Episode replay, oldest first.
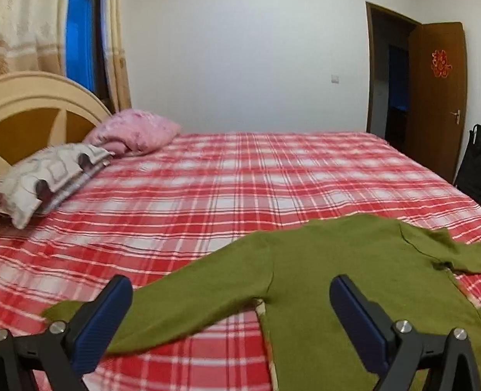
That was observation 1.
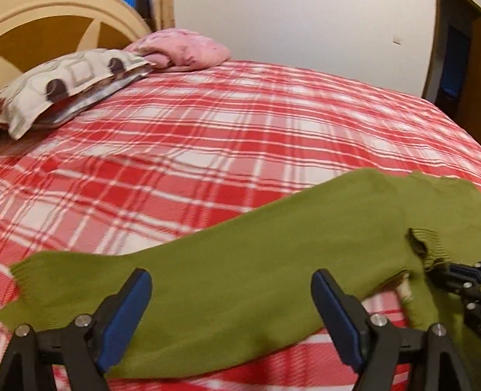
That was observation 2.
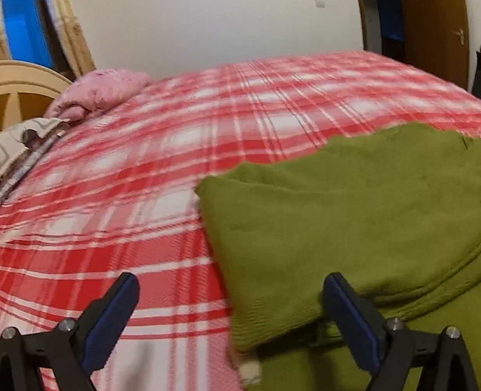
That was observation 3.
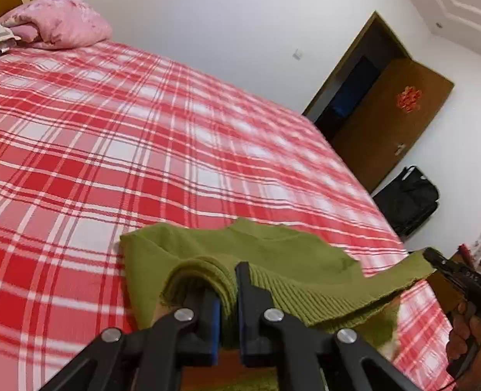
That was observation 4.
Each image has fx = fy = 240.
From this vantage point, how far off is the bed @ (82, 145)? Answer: 30.0 cm.
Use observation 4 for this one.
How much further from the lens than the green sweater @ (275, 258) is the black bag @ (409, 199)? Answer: 153.7 cm.
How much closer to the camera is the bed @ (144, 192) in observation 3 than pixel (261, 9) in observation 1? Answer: 145.1 cm.
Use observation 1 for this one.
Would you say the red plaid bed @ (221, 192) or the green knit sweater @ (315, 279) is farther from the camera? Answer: The red plaid bed.
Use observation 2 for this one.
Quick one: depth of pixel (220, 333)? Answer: 13.2 cm.
